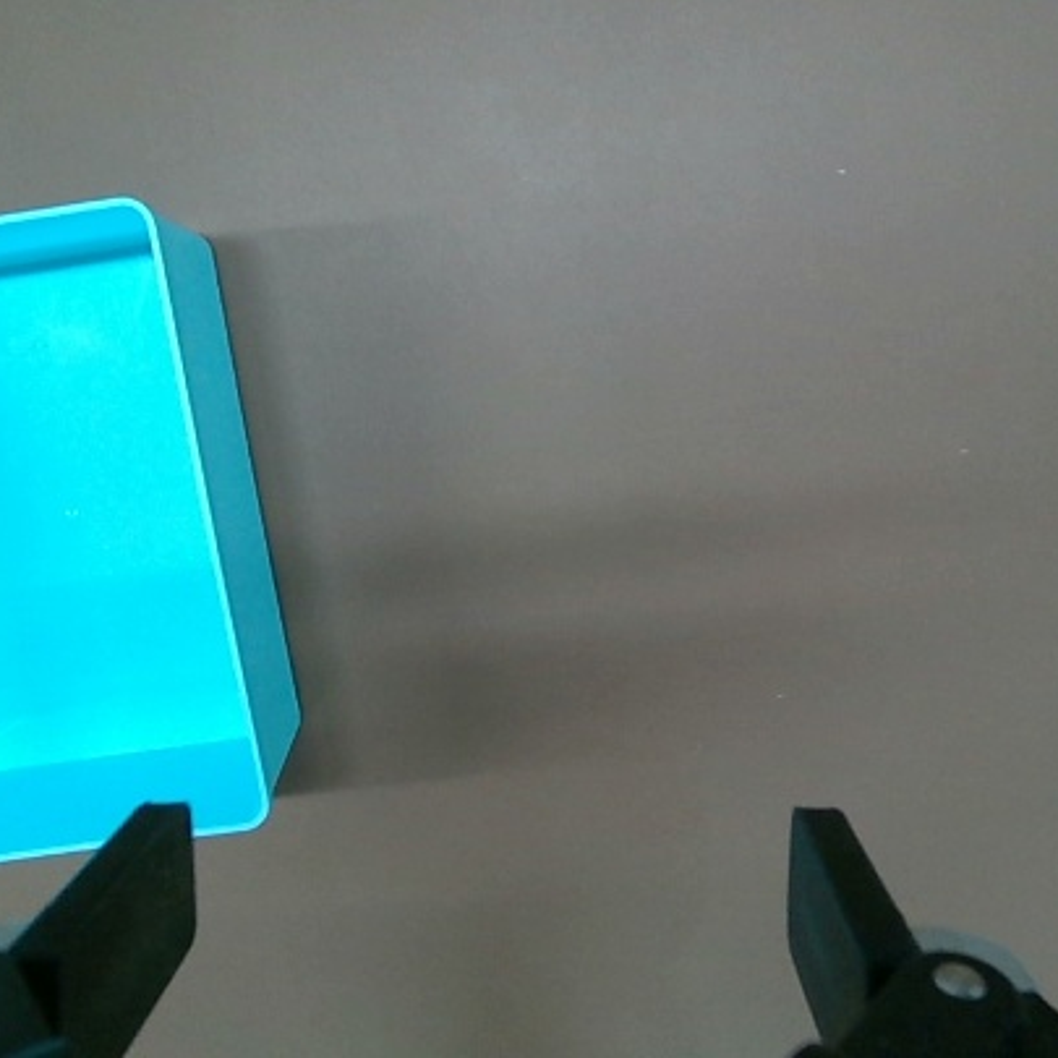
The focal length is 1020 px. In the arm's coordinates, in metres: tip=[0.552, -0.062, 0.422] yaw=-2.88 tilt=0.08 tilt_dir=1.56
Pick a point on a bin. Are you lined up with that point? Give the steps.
Bin: pixel (241, 562)
Where the gripper would land: (556, 432)
Error right in the image ≈ -0.166 m
Error up in the image ≈ -0.057 m
Image right, in the arm's axes = (cos(yaw), sin(yaw)) = (cos(-2.88), sin(-2.88)) = (-0.966, -0.259)
Image up, in the arm's axes = (-sin(yaw), cos(yaw)) = (0.259, -0.966)
Move = error right × image right + error up × image up = -0.166 × (-0.966, -0.259) + (-0.057) × (0.259, -0.966) = (0.146, 0.098) m
Target = tip + move = (0.552, -0.062) + (0.146, 0.098) = (0.698, 0.036) m
Length of the move = √(0.146² + 0.098²) = 0.176 m
Lined up (within 0.02 m)? 0.176 ≥ 0.02, so no
